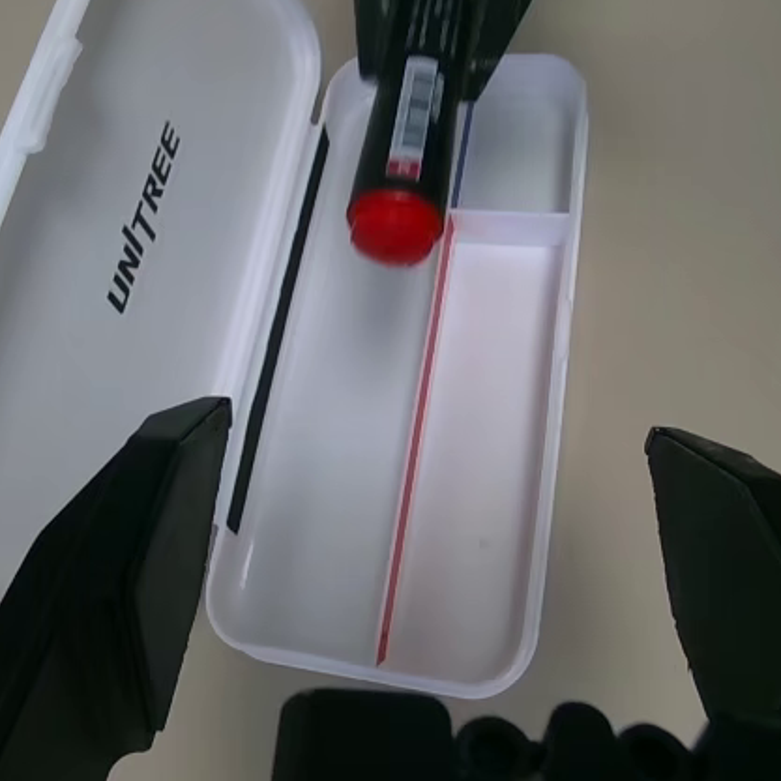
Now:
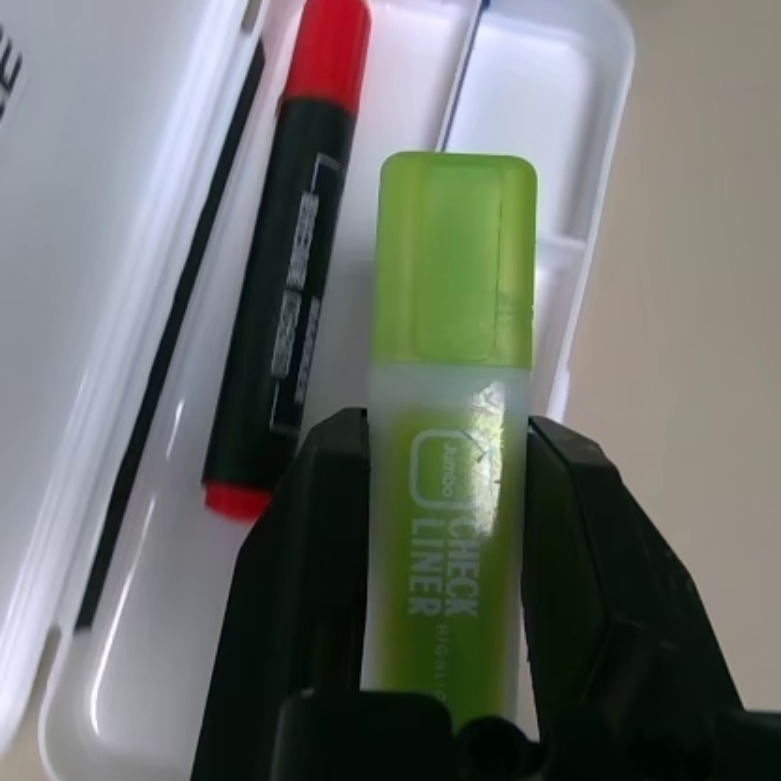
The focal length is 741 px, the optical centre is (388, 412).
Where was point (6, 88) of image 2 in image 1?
[171, 154]
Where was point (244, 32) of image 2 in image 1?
[312, 123]
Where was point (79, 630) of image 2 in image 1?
[229, 530]
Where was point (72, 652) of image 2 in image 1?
[225, 546]
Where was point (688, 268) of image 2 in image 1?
[653, 227]
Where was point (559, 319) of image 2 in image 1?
[558, 274]
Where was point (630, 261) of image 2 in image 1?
[608, 229]
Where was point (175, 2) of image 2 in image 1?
[266, 107]
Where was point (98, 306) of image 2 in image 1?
[229, 300]
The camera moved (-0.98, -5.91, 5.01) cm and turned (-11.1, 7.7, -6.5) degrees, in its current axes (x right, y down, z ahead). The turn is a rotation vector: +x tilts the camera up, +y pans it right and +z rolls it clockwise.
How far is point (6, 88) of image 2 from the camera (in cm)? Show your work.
Same point in image 1: (171, 154)
Lens distortion: small
With the camera's turn undone = (171, 154) rotated by (11.1, -7.7, 6.5) degrees = (74, -74)
Shift in y = -74 - 88 = -162 px
Pixels from centre = -74 - 412 = -486 px
Depth = (focal length * move down - pixels from centre * move ahead) / shift = (741 * (-5.91) - (-486) * 5.01) / (-162) = (-4379.31 - (-2434.86)) / (-162) = -1944.45 / (-162) = 12.0 cm
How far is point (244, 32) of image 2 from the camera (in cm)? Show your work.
Same point in image 1: (312, 123)
Lens distortion: small
With the camera's turn undone = (312, 123) rotated by (11.1, -7.7, 6.5) degrees = (242, -81)
Shift in y = -81 - 32 = -113 px
Pixels from centre = -81 - 412 = -493 px
Depth = (focal length * move down - pixels from centre * move ahead) / shift = (741 * (-5.91) - (-493) * 5.01) / (-113) = (-4379.31 - (-2469.93)) / (-113) = -1909.38 / (-113) = 16.9 cm
